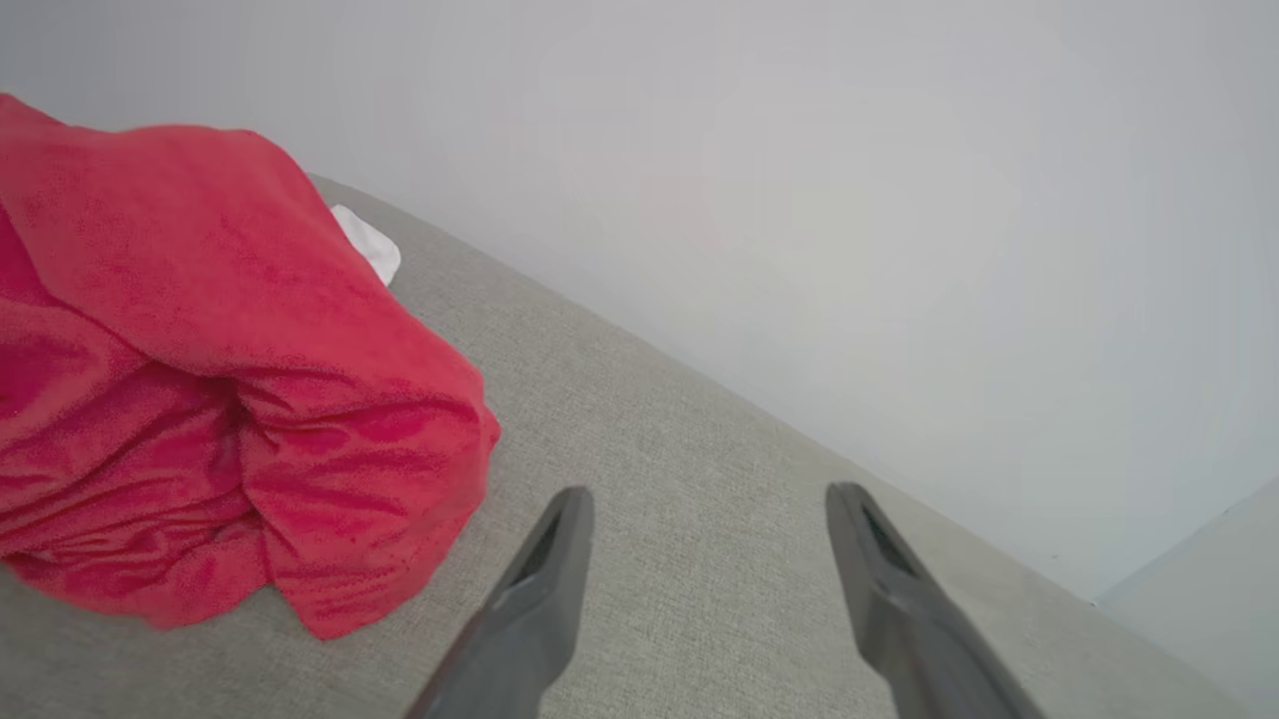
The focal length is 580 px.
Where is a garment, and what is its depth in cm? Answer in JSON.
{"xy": [191, 370], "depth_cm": 13.8}
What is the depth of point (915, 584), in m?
0.077
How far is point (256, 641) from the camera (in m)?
0.175
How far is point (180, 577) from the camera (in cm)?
16.5
